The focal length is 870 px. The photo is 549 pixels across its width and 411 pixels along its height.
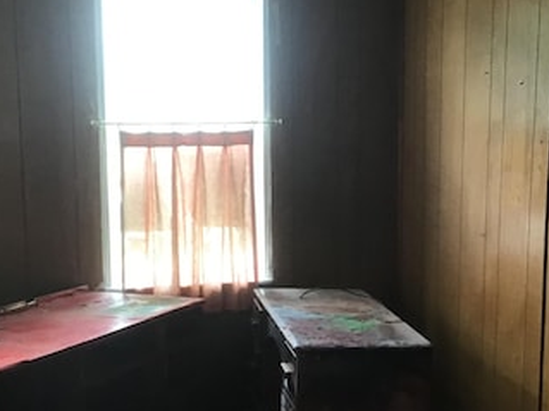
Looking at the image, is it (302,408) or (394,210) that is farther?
(394,210)

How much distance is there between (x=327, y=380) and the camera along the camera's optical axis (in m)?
2.79

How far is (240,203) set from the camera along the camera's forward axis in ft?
12.6

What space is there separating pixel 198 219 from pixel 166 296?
0.38 meters

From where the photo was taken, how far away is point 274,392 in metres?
3.61

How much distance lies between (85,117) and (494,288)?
182cm

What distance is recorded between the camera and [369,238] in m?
4.02

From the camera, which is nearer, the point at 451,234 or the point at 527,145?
the point at 527,145

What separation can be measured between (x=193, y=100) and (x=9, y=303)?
1.16 meters

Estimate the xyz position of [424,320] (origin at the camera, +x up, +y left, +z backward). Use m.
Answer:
(-0.51, -0.66, -3.80)

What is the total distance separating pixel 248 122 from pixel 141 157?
0.49 metres

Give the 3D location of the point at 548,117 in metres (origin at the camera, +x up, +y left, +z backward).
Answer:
(0.29, -0.90, -2.86)

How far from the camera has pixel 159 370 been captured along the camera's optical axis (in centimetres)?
335

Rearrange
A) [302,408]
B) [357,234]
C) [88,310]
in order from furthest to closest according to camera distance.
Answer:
[357,234], [88,310], [302,408]

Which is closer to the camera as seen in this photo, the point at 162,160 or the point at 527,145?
the point at 527,145

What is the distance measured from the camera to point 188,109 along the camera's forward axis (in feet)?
12.4

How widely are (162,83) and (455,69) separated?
48.5 inches

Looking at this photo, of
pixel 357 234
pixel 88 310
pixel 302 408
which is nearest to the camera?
pixel 302 408

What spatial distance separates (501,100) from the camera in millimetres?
3133

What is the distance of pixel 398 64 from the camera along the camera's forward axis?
3985 millimetres

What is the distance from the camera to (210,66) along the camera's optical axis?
3.80 metres

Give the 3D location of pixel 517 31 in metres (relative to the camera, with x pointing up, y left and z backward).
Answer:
(0.60, -0.85, -3.04)

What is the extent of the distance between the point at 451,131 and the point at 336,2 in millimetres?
842
